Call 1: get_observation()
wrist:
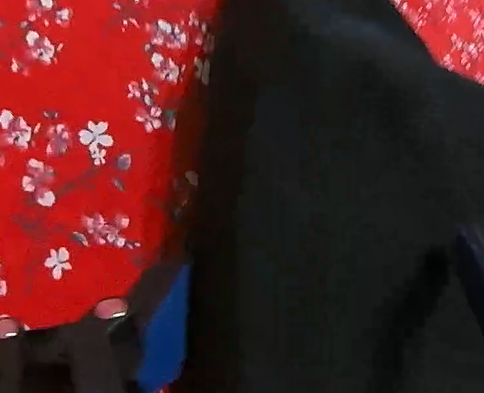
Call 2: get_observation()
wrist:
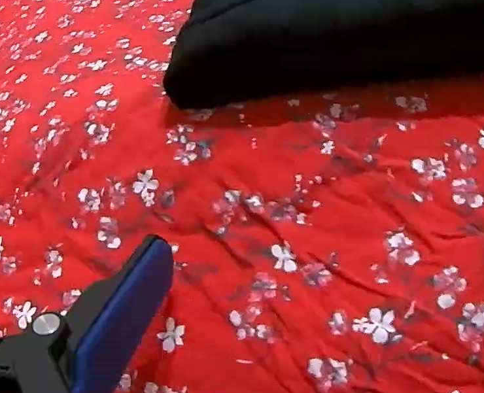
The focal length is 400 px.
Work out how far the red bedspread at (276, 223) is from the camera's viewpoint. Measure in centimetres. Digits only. 13.2
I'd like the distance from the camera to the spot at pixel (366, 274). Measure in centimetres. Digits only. 11.6
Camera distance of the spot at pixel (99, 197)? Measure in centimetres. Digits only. 15.5
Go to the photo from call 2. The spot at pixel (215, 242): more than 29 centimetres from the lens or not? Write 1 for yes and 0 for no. 0
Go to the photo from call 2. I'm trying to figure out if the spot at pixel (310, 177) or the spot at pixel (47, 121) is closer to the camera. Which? spot at pixel (310, 177)
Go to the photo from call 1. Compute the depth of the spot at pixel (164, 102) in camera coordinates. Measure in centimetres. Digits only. 13.3
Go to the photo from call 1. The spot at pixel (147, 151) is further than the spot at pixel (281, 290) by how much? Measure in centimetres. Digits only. 2.1
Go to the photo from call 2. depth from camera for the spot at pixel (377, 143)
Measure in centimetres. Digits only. 13.6
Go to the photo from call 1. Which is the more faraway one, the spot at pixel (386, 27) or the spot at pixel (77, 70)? spot at pixel (386, 27)
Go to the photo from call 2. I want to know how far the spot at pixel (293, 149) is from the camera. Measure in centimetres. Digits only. 14.2
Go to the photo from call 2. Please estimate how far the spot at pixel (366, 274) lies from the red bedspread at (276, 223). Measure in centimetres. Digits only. 3.3
